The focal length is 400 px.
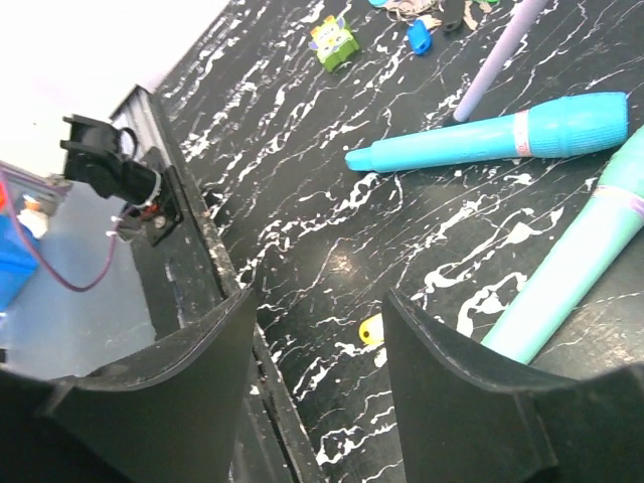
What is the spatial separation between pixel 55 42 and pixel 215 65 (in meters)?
0.297

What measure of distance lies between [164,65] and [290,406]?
72.2cm

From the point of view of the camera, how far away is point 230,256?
491 mm

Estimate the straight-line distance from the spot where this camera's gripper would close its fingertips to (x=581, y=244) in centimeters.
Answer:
20.5

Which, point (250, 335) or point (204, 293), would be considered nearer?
point (250, 335)

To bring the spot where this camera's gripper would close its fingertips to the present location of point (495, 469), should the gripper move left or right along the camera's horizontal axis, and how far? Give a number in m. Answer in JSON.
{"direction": "right", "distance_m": 0.028}

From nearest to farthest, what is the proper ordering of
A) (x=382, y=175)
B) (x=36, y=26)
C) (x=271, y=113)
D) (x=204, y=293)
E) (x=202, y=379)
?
(x=202, y=379)
(x=382, y=175)
(x=204, y=293)
(x=271, y=113)
(x=36, y=26)

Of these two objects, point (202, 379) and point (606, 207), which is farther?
point (606, 207)

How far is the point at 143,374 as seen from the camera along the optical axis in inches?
2.72

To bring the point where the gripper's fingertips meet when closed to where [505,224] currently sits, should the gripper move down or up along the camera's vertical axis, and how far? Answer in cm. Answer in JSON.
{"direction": "up", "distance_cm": 3.7}

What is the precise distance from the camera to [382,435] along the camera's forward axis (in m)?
0.321

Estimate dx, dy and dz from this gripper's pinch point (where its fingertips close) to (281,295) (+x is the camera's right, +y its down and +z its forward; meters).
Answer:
(-0.043, 0.034, 0.278)

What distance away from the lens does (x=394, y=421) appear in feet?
1.047

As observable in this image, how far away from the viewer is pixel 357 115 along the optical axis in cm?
45.2

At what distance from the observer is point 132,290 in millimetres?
585

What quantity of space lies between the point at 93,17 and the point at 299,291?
0.648 meters

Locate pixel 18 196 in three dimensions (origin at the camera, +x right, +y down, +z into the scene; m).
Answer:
(-0.710, -0.114, 0.911)

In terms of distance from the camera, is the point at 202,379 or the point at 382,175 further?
the point at 382,175

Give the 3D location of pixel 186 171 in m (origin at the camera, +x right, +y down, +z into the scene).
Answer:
(-0.210, -0.114, 0.608)

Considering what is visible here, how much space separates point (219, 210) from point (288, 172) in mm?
116

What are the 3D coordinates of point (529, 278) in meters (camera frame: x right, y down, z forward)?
(0.148, 0.023, 0.280)

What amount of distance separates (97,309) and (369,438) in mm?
499

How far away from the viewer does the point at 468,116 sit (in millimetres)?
342

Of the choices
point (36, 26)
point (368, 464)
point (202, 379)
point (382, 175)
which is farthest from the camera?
point (36, 26)

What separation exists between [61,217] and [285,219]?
61.6 centimetres

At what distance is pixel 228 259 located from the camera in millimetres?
492

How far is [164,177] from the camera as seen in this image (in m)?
0.629
